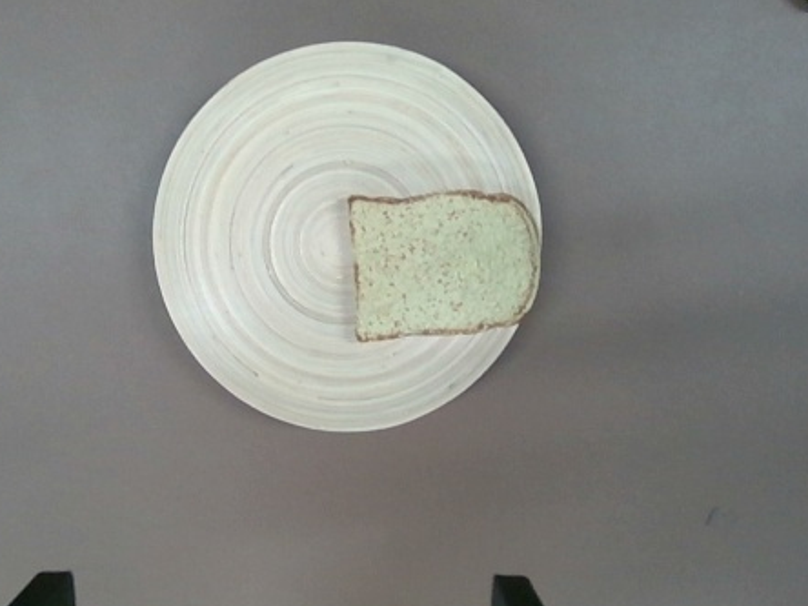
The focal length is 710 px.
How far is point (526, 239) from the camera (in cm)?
53.2
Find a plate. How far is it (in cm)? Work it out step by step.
Location: (328, 122)
Edges: (298, 425), (386, 45)
Size in the image = √((386 − 298)² + (425 − 45)²) = 390 px
True size ≈ 30.6 cm
Depth = focal length × true size / size in the image = 710 × 30.6 / 390 = 55.7 cm
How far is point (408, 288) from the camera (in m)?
0.558
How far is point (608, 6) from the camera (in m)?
0.541
